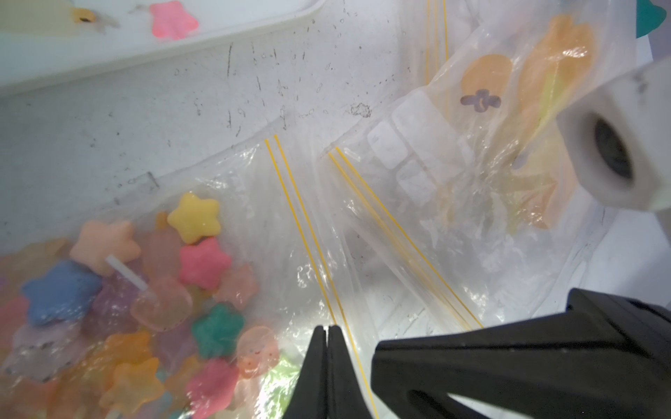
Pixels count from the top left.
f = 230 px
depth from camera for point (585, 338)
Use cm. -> 7.4 cm
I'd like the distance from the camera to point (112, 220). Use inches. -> 4.4 in
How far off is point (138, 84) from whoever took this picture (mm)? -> 117 mm
